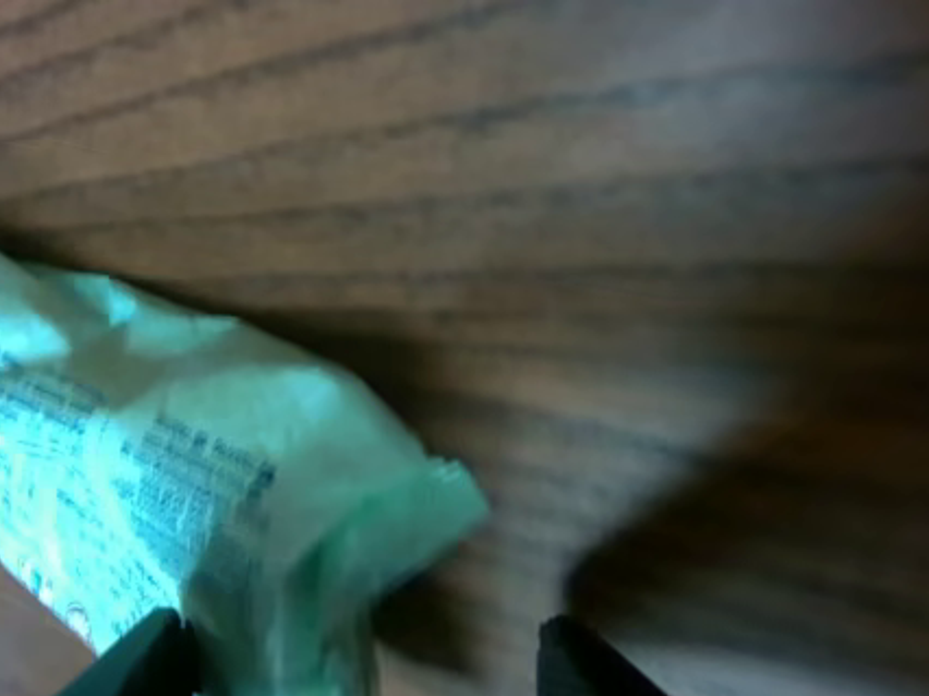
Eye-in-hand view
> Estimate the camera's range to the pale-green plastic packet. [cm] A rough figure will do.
9cm
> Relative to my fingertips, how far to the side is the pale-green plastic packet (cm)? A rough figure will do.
left: 2cm
